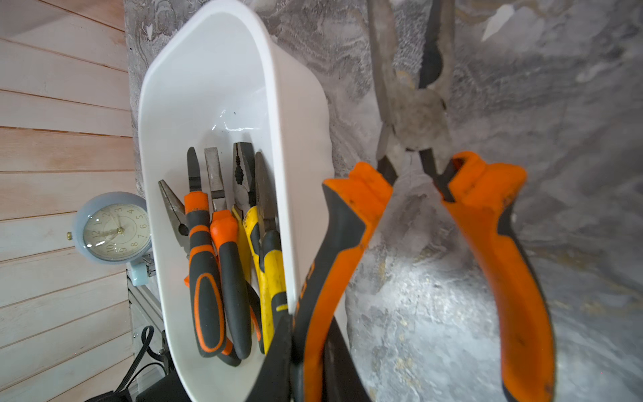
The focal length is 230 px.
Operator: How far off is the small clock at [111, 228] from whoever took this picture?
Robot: 27.4 centimetres
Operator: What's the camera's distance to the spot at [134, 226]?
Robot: 29.1 centimetres
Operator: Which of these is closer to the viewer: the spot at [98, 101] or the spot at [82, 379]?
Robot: the spot at [98, 101]
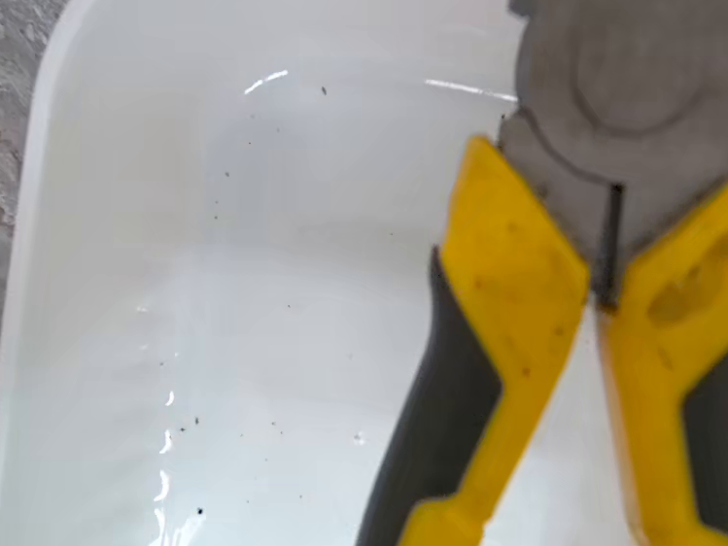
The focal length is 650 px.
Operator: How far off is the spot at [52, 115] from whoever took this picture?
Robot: 15.9 centimetres
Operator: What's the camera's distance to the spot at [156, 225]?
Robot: 22.1 centimetres
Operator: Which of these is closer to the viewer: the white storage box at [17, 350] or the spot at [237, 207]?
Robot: the white storage box at [17, 350]
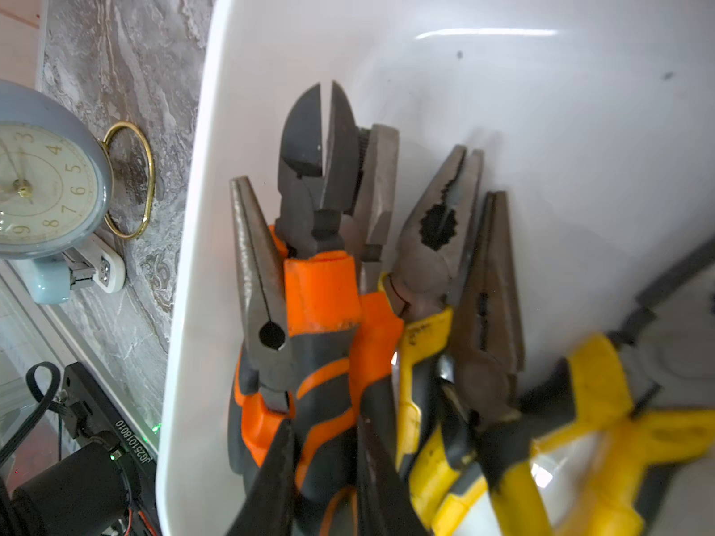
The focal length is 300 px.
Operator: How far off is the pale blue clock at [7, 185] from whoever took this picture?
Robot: 13.5 centimetres
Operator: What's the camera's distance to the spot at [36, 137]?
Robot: 13.3 centimetres
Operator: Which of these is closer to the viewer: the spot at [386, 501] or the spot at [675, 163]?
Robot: the spot at [386, 501]
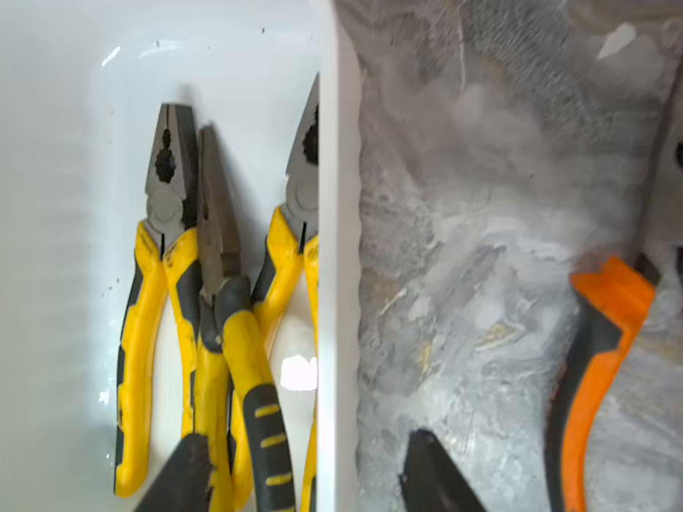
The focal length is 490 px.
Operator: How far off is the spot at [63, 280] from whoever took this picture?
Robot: 23.2 centimetres
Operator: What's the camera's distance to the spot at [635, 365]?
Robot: 18.0 centimetres
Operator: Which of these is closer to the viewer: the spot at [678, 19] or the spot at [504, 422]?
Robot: the spot at [678, 19]
